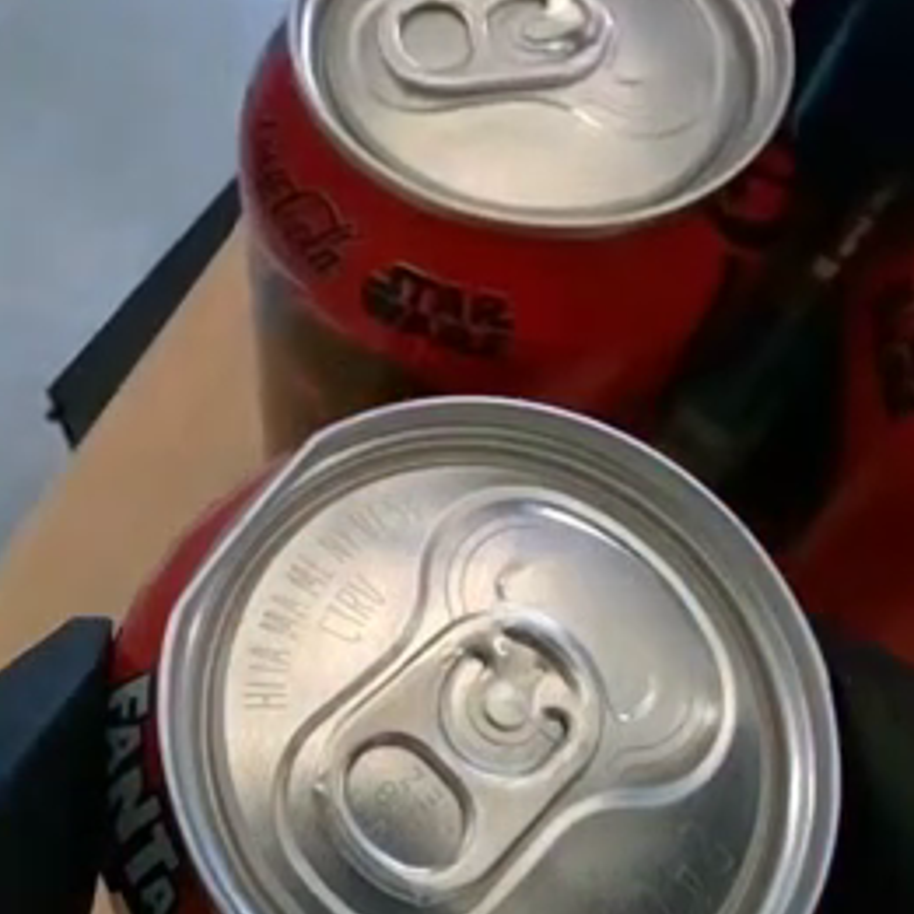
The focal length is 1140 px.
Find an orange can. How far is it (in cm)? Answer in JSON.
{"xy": [485, 744], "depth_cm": 8.4}
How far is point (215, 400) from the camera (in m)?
0.24
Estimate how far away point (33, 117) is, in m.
1.57
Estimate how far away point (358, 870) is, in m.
0.08
